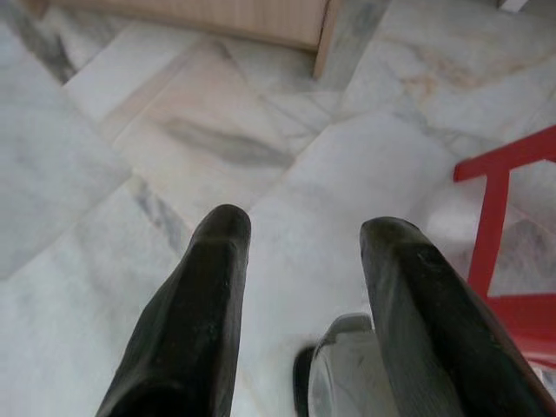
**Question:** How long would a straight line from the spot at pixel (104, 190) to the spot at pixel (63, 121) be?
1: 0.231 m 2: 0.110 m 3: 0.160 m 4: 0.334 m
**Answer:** 3: 0.160 m

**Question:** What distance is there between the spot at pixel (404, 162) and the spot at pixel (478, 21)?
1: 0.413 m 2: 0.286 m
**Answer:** 1: 0.413 m

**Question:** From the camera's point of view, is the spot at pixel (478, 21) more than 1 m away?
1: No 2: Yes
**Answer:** 1: No

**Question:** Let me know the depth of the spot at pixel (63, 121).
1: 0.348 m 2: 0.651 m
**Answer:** 2: 0.651 m

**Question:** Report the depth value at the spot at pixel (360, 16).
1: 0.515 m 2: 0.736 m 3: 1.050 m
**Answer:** 2: 0.736 m

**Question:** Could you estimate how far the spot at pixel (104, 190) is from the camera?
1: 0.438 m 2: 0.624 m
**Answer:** 2: 0.624 m

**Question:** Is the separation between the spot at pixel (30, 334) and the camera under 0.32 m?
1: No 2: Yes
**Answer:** 1: No

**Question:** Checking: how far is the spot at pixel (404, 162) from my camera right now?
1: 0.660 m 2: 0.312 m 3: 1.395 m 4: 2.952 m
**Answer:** 1: 0.660 m

